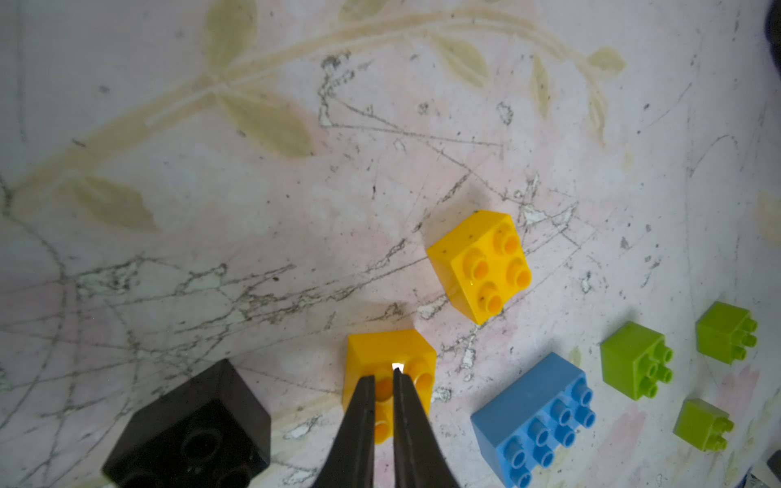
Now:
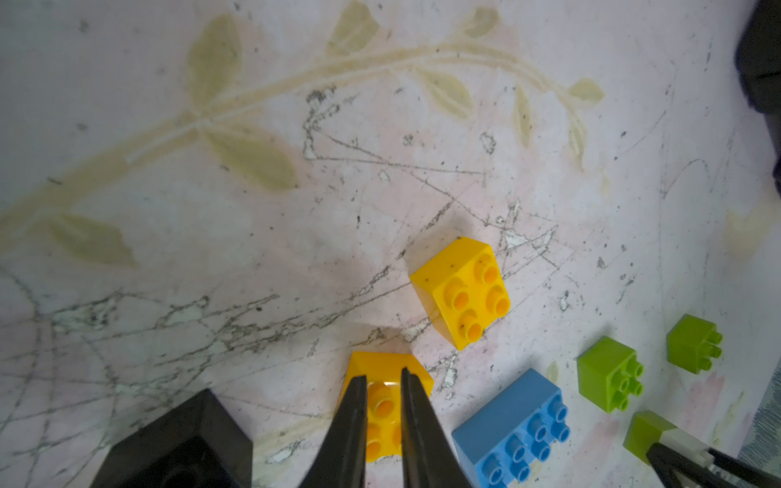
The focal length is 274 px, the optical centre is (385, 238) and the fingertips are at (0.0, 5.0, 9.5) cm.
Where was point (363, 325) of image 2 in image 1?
[380, 299]
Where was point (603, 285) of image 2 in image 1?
[627, 267]
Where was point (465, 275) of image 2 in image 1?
[484, 245]
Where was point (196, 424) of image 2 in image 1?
[215, 389]
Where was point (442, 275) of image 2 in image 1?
[461, 245]
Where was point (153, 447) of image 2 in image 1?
[174, 412]
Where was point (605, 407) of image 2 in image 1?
[632, 394]
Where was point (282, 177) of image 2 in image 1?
[297, 144]
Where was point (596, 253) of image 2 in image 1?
[619, 233]
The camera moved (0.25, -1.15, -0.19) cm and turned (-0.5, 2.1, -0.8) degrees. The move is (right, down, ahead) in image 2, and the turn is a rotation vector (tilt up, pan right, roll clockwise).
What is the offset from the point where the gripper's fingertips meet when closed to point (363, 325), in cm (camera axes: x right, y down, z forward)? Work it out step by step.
Same point in image 1: (380, 299)
Lens distortion: small, but non-square pixels can throw off triangulation
Depth ≈ 11.6 cm
Right of the camera ≈ -0.9 cm
Down from the camera ≈ 3.5 cm
From the fingertips = (right, down, depth) − fingertips = (-0.9, 3.5, 11.6) − (0.0, 5.0, 9.5) = (-0.9, -1.5, 2.1) cm
If I closed now, would that point be between the fingertips? no
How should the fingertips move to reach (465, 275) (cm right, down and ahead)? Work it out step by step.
Same point in image 1: (484, 245)
Lens distortion: small
Corrected for the turn = (484, 245) rotated by (0.5, -2.1, 0.8) degrees = (473, 244)
Parallax in y = 244 − 275 = -31 px
Pixels from centre = 244 − 238 = 6 px
Depth = (focal length × move down − pixels from centre × move ahead) ÷ parallax = (274 × (-1.15) − 6 × (-0.19)) ÷ (-31) = (-315.1 − (-1.14)) ÷ (-31) = -313.96 ÷ (-31) = 10.1 cm
Right of the camera = (x − centre x) × depth ÷ focal length = (465 − 385) × 10.1 ÷ 274 = 2.9 cm
Down from the camera = (y − centre y) × depth ÷ focal length = (275 − 238) × 10.1 ÷ 274 = 1.4 cm
From the fingertips = (right, down, depth) − fingertips = (2.9, 1.4, 10.1) − (0.0, 5.0, 9.5) = (2.9, -3.6, 0.6) cm
If I closed now, would that point be between the fingertips? no
